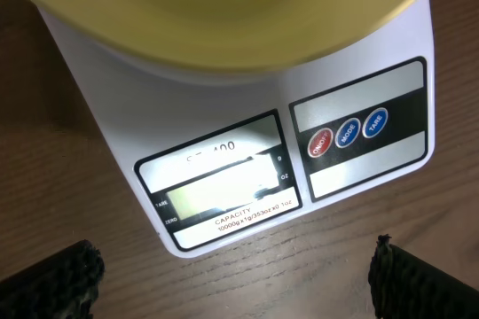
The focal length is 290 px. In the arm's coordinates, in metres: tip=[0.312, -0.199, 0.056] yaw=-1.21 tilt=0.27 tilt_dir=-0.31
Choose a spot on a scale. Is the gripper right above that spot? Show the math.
Scale: pixel (240, 154)
Spot straight below the gripper: (219, 205)
Gap right in the image ≈ 0.009 m
Gap up in the image ≈ 0.027 m
Image right, in the arm's axes = (cos(yaw), sin(yaw)) = (cos(-1.21), sin(-1.21)) = (0.353, -0.936)
Image up, in the arm's axes = (-sin(yaw), cos(yaw)) = (0.936, 0.353)
Move = gap right × image right + gap up × image up = 0.009 × (0.353, -0.936) + 0.027 × (0.936, 0.353) = (0.028, 0.001) m
Goal = tip + move = (0.312, -0.199) + (0.028, 0.001) = (0.340, -0.198) m
Length of the move = √(0.028² + 0.001²) = 0.028 m
Lined up (within 0.02 m)? 0.028 ≥ 0.02, so no
